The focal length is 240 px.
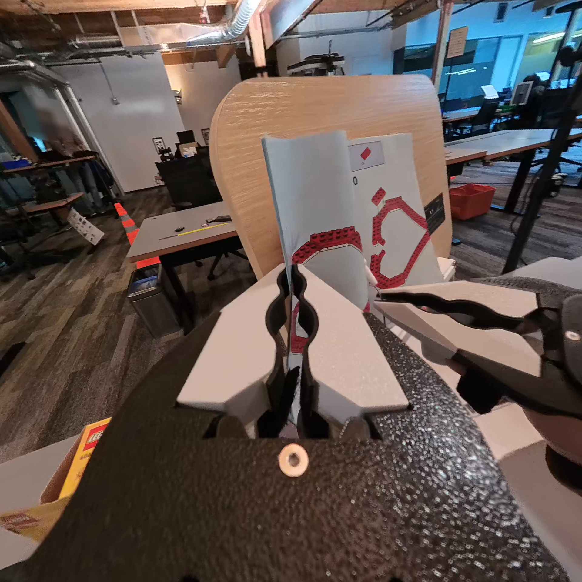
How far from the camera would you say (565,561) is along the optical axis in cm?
21.8

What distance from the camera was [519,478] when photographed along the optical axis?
0.879 feet

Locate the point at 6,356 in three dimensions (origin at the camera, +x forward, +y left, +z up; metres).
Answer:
(1.767, 2.061, -0.477)

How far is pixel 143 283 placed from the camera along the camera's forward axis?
1649 mm

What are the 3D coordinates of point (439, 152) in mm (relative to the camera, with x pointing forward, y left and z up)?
(314, -191, 178)

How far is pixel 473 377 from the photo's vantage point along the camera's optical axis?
0.523ft

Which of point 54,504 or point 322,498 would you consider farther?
point 54,504

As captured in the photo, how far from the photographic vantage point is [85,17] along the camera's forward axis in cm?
431.2

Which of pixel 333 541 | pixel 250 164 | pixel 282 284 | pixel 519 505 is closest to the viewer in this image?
pixel 333 541

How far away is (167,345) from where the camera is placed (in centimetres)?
168.6

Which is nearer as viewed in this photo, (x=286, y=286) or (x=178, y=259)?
(x=286, y=286)

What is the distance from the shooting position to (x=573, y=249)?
6.354 ft

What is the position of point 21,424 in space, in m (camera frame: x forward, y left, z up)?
(1.312, 1.448, -0.719)

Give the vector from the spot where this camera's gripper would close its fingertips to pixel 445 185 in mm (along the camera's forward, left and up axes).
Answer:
(186, -214, 132)

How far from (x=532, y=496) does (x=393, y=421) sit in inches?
13.76

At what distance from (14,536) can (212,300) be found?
5.990 feet

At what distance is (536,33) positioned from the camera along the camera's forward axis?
4.83 meters

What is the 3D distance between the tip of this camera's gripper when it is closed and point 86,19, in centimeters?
730.8

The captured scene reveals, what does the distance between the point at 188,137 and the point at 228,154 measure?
5.37 metres

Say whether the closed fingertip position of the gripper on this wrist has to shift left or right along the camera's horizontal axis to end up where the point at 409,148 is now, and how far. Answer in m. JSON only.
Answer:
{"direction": "right", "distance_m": 0.107}

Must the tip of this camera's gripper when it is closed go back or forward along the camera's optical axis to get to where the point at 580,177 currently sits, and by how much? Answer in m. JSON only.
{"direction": "forward", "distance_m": 2.971}

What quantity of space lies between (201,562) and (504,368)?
7.00 inches

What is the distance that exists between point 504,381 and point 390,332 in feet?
0.36

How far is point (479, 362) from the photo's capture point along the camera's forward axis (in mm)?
150

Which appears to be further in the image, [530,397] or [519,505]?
[519,505]

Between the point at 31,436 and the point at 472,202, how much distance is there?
3859 millimetres

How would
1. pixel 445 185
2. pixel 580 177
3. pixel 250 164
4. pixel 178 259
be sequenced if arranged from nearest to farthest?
pixel 250 164
pixel 445 185
pixel 178 259
pixel 580 177
